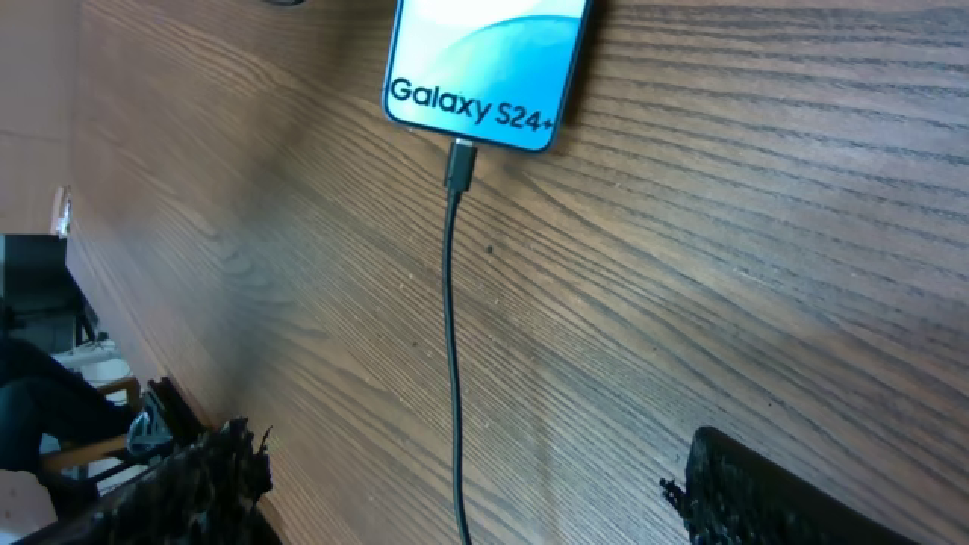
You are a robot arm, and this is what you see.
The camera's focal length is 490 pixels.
Does the hand's line of travel pass the phone at a distance of 0.03m or less? Yes or no?
No.
